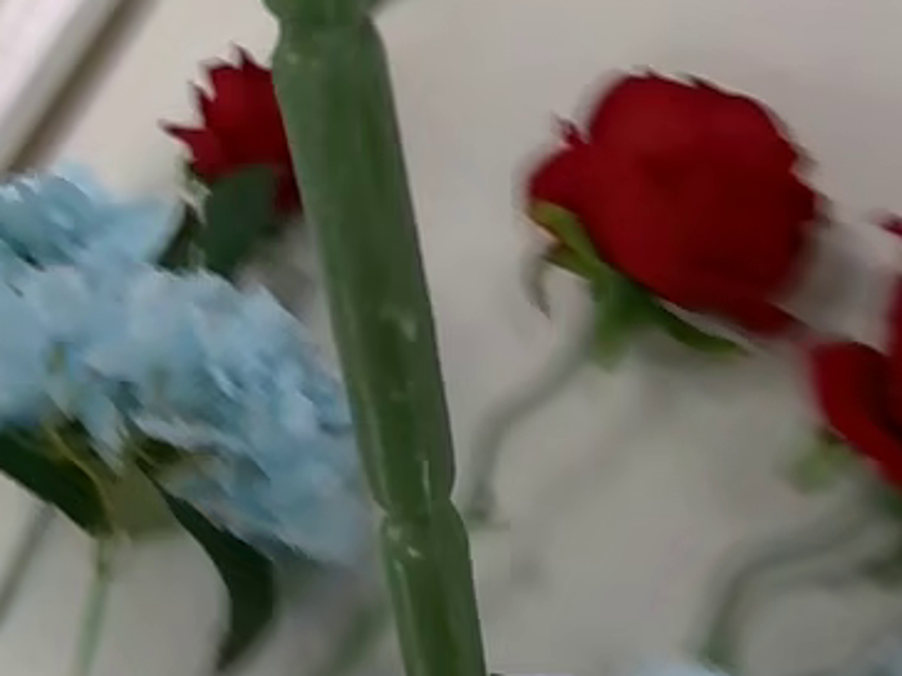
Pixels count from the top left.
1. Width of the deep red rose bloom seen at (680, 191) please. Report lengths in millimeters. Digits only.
72
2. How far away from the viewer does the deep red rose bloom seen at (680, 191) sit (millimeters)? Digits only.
268
